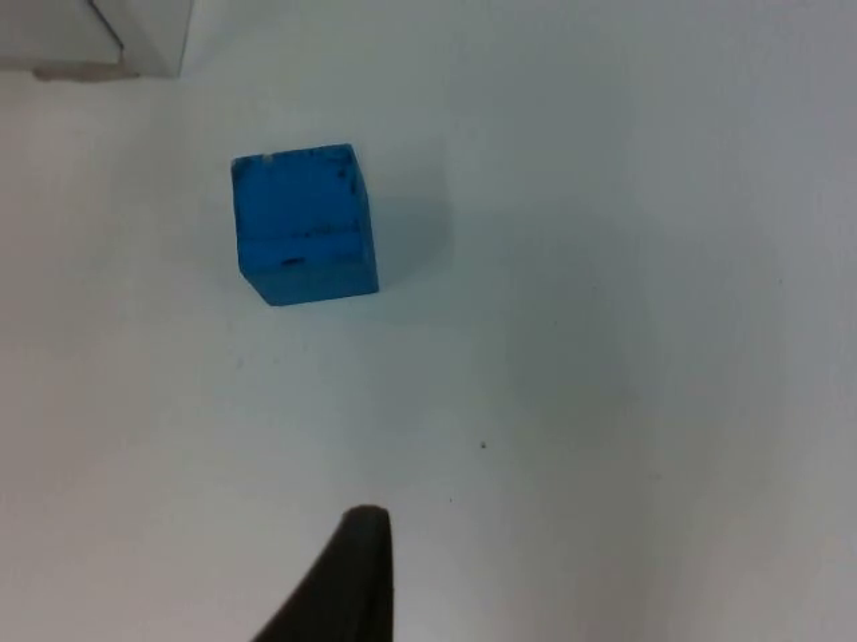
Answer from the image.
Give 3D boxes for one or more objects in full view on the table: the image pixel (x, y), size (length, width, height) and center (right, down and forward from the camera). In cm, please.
- blue cube: [304, 232]; [5.1, 5.0, 5.3]; [-4.9, -3.7, 34.7] cm

